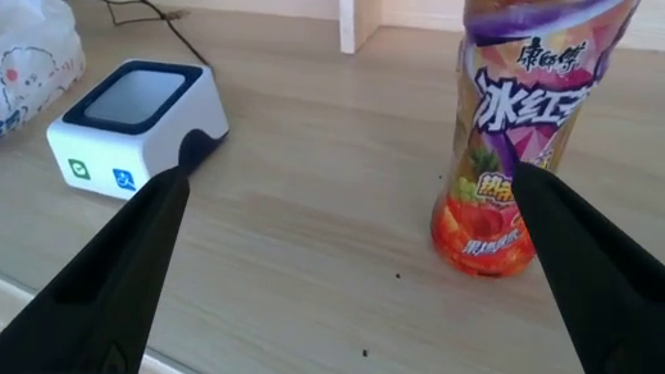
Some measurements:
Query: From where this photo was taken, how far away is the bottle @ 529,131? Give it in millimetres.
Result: 179 mm.
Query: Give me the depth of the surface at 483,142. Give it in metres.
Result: 0.193 m.
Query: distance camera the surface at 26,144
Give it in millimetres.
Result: 395 mm.
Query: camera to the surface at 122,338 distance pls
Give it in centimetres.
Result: 7.7 cm.
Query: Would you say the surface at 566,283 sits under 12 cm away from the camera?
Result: Yes.
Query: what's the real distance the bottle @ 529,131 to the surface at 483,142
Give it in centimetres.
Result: 2.1 cm.
